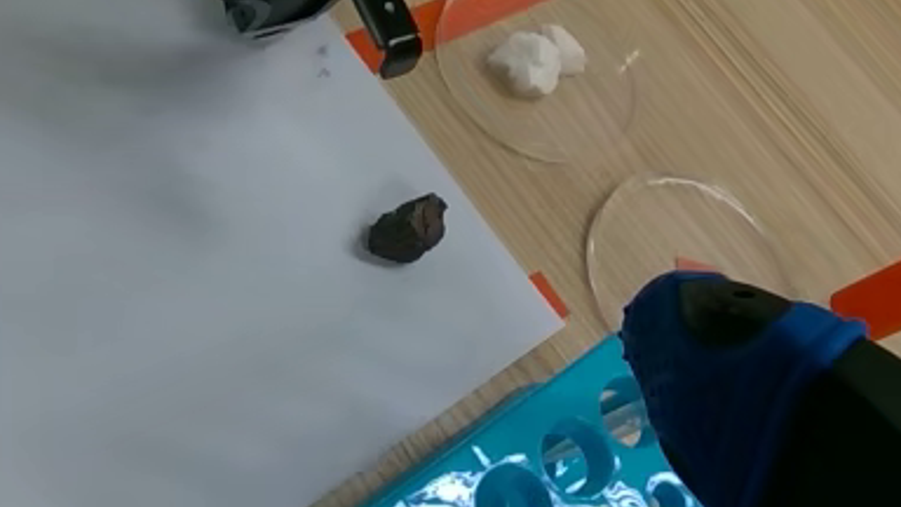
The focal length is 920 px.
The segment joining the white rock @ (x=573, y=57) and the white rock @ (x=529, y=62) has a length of 27 millimeters.
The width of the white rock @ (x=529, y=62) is 25 millimeters.
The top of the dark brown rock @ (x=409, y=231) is 21 millimeters above the table.
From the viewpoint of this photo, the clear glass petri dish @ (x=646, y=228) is 363 millimeters away.
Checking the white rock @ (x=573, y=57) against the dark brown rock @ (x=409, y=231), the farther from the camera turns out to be the white rock.
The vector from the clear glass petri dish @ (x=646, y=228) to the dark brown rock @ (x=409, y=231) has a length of 111 millimeters.
